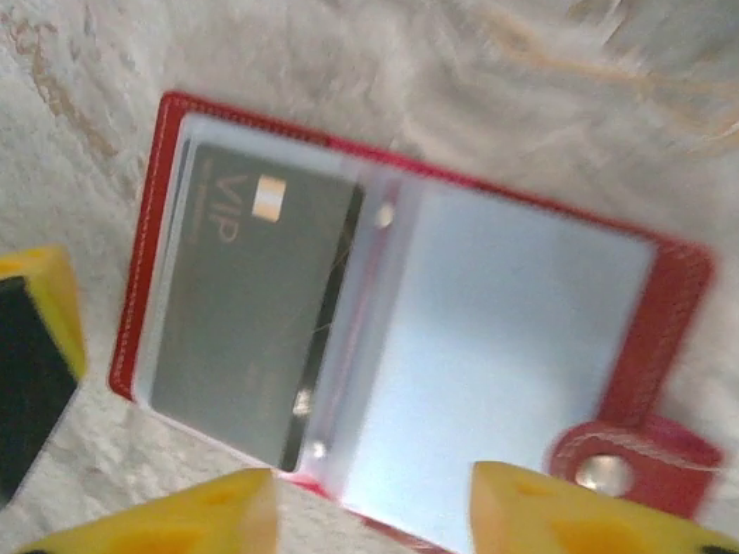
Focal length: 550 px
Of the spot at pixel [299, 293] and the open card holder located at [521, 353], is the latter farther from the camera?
nope
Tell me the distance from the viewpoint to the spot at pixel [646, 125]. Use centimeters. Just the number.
12.7
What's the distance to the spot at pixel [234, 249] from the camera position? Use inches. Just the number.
6.8
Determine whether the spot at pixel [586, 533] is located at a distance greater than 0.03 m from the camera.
yep
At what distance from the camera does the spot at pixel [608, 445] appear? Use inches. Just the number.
5.1
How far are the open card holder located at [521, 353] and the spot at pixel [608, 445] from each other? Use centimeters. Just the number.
3.0
